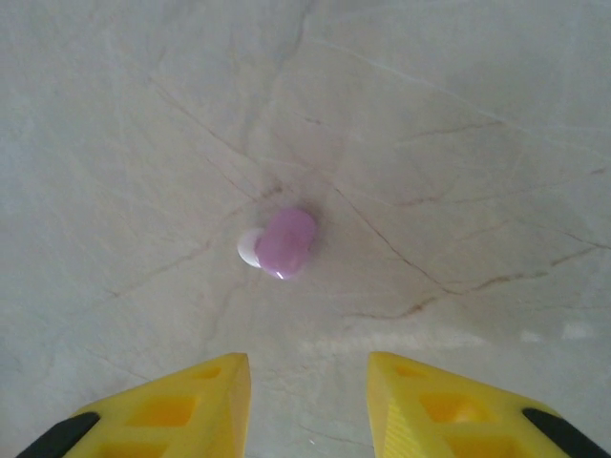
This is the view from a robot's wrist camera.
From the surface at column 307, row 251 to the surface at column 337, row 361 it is 3.9 cm.
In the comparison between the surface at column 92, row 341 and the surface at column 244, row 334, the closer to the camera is the surface at column 244, row 334.
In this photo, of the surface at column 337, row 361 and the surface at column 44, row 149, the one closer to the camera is the surface at column 337, row 361.
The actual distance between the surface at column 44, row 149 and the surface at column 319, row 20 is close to 12.8 cm.
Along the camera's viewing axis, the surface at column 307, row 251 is 11.7 cm out.
